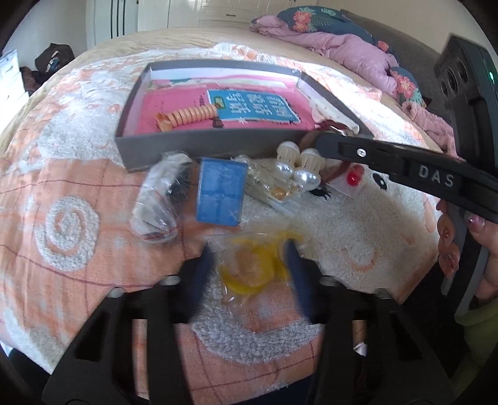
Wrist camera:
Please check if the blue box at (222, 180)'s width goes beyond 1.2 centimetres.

Yep

